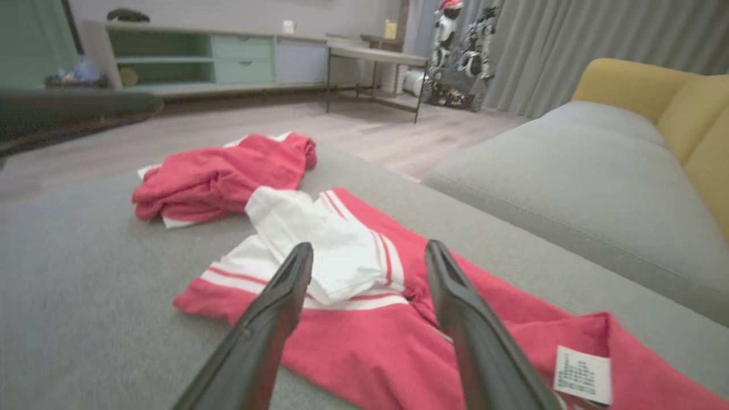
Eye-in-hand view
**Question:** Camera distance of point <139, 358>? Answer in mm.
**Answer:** ~176 millimetres

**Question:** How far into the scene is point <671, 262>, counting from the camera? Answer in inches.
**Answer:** ~15.6 inches

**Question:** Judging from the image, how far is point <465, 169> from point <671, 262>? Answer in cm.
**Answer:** ~35.3 centimetres

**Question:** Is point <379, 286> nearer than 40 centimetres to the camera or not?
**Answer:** yes

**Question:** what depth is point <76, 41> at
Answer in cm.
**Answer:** ~139.5 centimetres

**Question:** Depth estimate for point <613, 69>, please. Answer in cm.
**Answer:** ~198.8 centimetres

